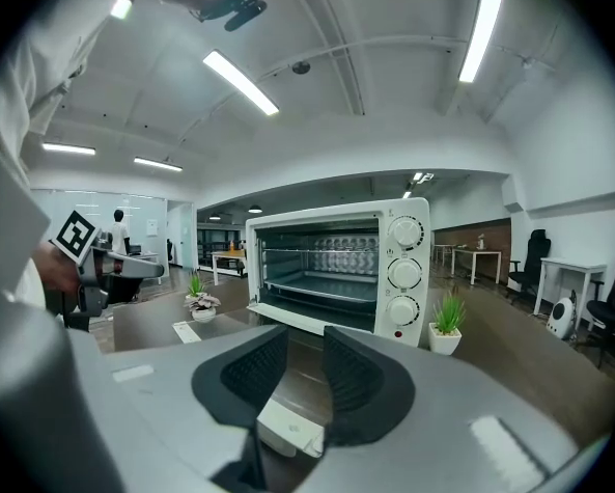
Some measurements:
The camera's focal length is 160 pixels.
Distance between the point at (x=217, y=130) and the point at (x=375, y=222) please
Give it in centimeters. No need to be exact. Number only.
388
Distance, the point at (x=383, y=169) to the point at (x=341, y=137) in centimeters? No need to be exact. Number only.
87
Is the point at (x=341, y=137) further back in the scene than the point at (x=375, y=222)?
yes
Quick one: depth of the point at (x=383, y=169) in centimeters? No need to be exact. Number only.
209
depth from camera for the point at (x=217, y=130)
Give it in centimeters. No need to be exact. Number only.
258
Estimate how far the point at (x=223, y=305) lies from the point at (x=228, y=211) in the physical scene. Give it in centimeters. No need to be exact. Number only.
463
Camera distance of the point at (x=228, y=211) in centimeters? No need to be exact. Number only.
436
